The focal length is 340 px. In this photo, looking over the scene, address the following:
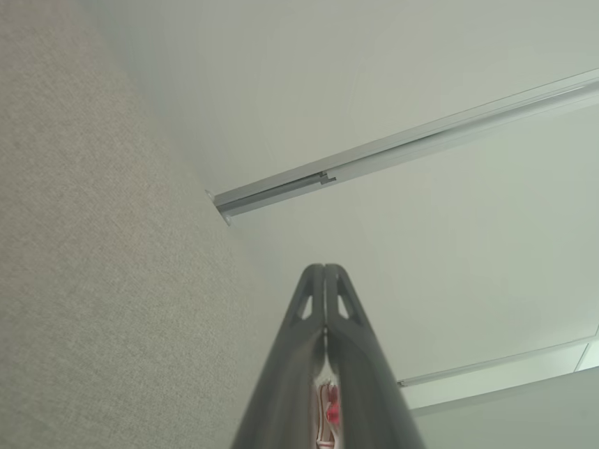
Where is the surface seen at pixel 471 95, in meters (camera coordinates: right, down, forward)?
(0.312, -0.235, 0.604)

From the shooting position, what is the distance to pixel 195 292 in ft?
1.057

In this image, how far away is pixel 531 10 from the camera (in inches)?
20.42

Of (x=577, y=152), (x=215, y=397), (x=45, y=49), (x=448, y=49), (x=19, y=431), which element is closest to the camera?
(x=19, y=431)

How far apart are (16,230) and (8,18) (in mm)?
141

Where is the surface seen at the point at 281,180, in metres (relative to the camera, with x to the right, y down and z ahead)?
(-0.038, -0.090, 0.717)

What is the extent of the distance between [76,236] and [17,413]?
0.097 metres

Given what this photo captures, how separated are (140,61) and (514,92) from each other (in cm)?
65.4

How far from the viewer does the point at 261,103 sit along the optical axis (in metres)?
0.631

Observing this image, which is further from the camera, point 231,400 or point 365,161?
point 365,161

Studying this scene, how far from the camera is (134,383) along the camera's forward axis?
223 mm

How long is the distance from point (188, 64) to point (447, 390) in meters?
1.262

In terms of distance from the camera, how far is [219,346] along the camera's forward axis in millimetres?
333

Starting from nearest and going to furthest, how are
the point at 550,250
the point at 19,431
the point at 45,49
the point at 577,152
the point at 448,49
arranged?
1. the point at 19,431
2. the point at 45,49
3. the point at 448,49
4. the point at 577,152
5. the point at 550,250

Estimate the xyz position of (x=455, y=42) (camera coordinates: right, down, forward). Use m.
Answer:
(0.259, -0.303, 0.552)

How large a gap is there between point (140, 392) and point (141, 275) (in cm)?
7.9

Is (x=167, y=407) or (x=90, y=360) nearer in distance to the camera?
(x=90, y=360)

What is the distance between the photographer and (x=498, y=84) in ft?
1.936

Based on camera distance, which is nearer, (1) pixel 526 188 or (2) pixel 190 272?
(2) pixel 190 272

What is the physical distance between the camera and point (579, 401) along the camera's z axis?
0.923 meters

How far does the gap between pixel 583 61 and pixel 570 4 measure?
10.7cm

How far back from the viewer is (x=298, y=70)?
59.1 cm

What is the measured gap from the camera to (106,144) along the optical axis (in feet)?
0.886
